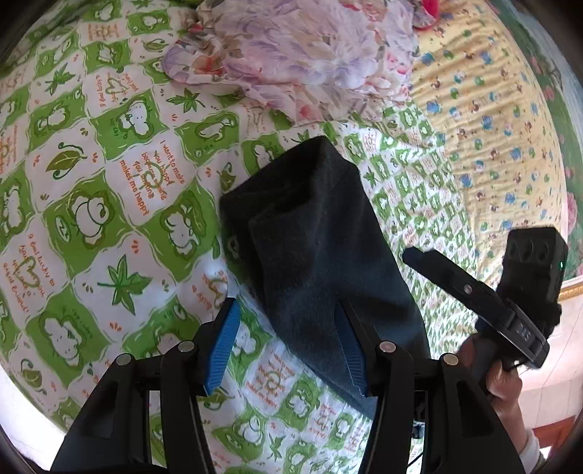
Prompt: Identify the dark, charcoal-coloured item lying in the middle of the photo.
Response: It looks like a dark grey piece of fabric, possibly a folded garment or sock.

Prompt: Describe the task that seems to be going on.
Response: Grippers seem to be handling or folding a piece of dark fabric on a patterned bedspread.

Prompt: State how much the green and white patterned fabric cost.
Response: Can't tell from the photo.

Prompt: Give the depth of the crumpled floral cloth at (292,55) relative to the camera. I need it in metres.
Response: That's 0.153 metres.

